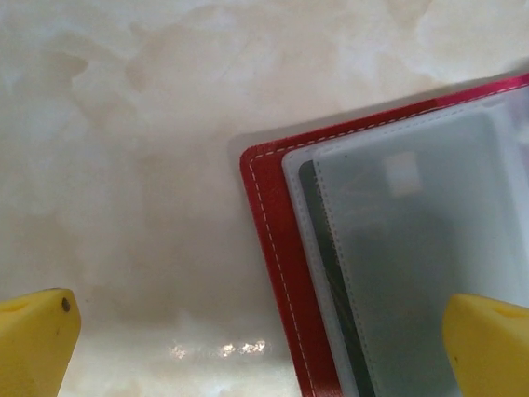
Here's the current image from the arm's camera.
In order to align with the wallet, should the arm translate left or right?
I'm going with right.

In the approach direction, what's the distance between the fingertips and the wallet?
0.6 in in the pointing direction.

